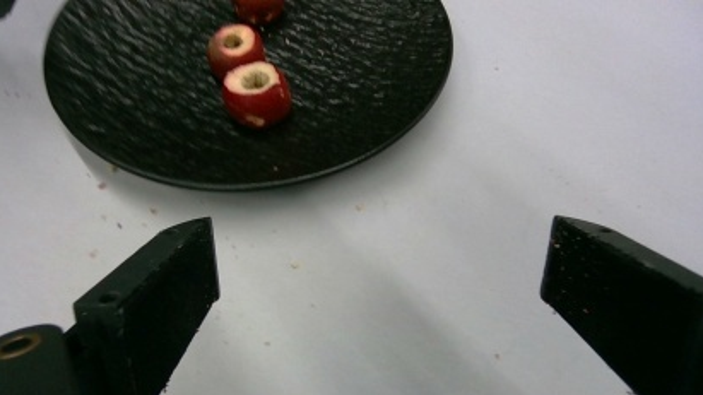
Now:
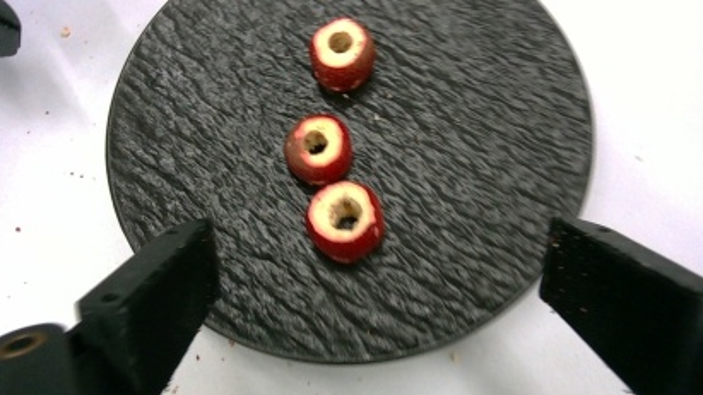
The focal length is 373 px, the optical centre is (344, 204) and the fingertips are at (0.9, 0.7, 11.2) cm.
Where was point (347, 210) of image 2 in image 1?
[256, 80]
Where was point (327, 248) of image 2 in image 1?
[239, 105]
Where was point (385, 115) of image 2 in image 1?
[295, 40]
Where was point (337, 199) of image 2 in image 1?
[248, 72]
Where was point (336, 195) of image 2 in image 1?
[247, 69]
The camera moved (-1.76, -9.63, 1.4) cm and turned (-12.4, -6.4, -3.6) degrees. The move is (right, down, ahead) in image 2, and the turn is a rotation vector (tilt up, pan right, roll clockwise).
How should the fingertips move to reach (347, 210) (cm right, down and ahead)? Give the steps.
Same point in image 1: (256, 80)
Lens distortion: small
Corrected for the turn = (256, 80) rotated by (12.4, 6.4, 3.6) degrees = (304, -19)
Parallax in y = -19 - 210 = -229 px
Pixels from centre = -19 - 204 = -223 px
Depth = (focal length * move down - pixels from centre * move ahead) / parallax = (373 * (-9.63) - (-223) * 1.4) / (-229) = (-3591.99 - (-312.2)) / (-229) = -3279.79 / (-229) = 14.3 cm
Right of the camera = (x - centre x) * depth / focal length = (347 - 344) * 14.3 / 373 = 0.1 cm
Down from the camera = (y - centre y) * depth / focal length = (210 - 204) * 14.3 / 373 = 0.2 cm
From the fingertips = (right, down, depth) - fingertips = (0.1, 0.2, 14.3) - (0.9, 0.7, 11.2) = (-0.8, -0.5, 3.1) cm
Between the fingers? no
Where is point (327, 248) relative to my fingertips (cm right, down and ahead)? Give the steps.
Same point in image 1: (239, 105)
Lens distortion: small
Corrected for the turn = (239, 105) rotated by (12.4, 6.4, 3.6) degrees = (285, 10)
Parallax in y = 10 - 248 = -238 px
Pixels from centre = 10 - 204 = -194 px
Depth = (focal length * move down - pixels from centre * move ahead) / parallax = (373 * (-9.63) - (-194) * 1.4) / (-238) = (-3591.99 - (-271.6)) / (-238) = -3320.39 / (-238) = 14.0 cm
Right of the camera = (x - centre x) * depth / focal length = (327 - 344) * 14.0 / 373 = -0.6 cm
Down from the camera = (y - centre y) * depth / focal length = (248 - 204) * 14.0 / 373 = 1.7 cm
From the fingertips = (right, down, depth) - fingertips = (-0.6, 1.7, 14.0) - (0.9, 0.7, 11.2) = (-1.5, 1.0, 2.8) cm
Between the fingers? no
